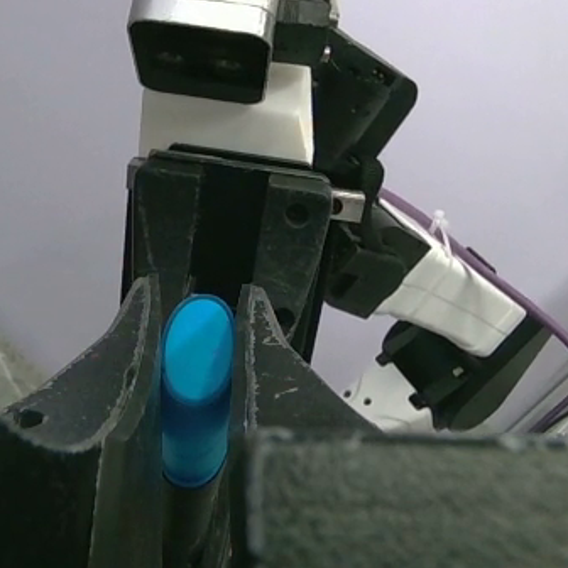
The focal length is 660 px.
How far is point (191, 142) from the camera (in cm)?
22.0
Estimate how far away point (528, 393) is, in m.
0.781
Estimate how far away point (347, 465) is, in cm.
3.4
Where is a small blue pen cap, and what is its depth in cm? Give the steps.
Position in the image: (196, 367)
Edges: (197, 296), (197, 486)
Apparent size = 486 - 296 = 190 px
Actual size ≈ 3.6 cm
Depth = focal length · actual size / apparent size = 660 · 3.6 / 190 = 12.5 cm
